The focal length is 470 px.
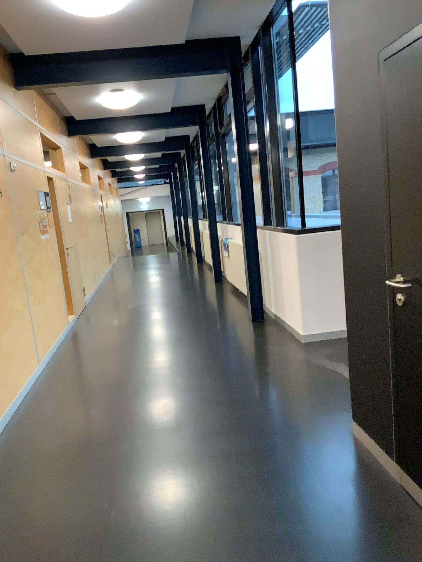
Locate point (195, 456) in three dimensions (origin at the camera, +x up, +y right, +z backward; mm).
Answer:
(-1052, -83, -2693)

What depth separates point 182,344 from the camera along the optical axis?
492 centimetres

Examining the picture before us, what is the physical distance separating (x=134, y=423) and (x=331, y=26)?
8.84 feet

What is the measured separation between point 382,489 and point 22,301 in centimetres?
318

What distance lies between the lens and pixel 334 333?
4.51m

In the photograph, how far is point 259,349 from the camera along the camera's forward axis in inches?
180

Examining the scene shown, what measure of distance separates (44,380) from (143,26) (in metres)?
3.22

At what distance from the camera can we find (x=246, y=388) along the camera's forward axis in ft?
11.9

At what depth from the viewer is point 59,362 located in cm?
464

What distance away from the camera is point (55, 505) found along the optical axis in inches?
92.9

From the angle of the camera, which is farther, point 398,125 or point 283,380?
point 283,380

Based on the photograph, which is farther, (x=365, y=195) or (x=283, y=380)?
(x=283, y=380)

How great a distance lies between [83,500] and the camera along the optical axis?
93.4 inches

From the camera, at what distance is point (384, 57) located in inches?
75.0

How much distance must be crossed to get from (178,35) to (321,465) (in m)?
3.84

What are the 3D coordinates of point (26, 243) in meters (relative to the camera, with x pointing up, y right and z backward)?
(0.30, -1.74, -4.42)

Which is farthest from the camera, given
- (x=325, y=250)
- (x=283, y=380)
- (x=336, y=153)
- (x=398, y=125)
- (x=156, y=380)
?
(x=325, y=250)

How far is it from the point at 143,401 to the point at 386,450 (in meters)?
1.86

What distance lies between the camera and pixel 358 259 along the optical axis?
8.05ft

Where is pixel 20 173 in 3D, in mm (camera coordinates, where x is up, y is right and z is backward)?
(963, -1805, -4422)

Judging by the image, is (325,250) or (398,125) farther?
(325,250)

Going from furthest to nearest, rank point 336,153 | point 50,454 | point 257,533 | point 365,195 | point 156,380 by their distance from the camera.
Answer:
point 156,380, point 50,454, point 336,153, point 365,195, point 257,533

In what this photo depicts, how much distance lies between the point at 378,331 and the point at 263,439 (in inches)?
40.6
